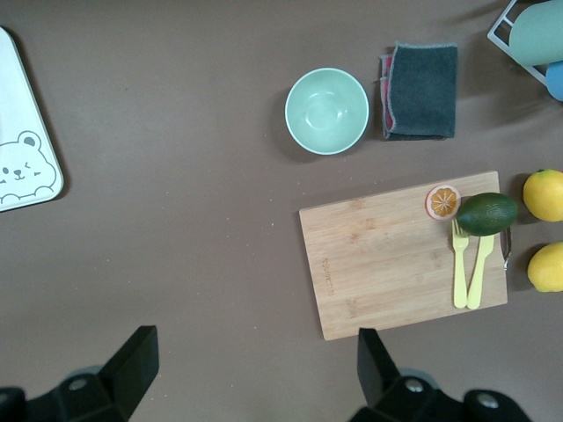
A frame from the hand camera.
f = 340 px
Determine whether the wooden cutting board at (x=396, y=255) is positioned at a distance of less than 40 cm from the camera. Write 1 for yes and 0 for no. 0
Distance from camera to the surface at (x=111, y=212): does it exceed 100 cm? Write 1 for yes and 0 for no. 0
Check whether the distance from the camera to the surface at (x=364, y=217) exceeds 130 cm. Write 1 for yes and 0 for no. 0
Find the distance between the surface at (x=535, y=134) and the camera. roughly 54.7 cm
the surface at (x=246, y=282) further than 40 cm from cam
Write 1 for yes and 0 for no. 1
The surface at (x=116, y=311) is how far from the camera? roughly 58.8 cm
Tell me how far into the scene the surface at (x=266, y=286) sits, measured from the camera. roughly 58.6 cm
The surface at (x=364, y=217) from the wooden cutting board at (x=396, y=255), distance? roughly 8.6 cm
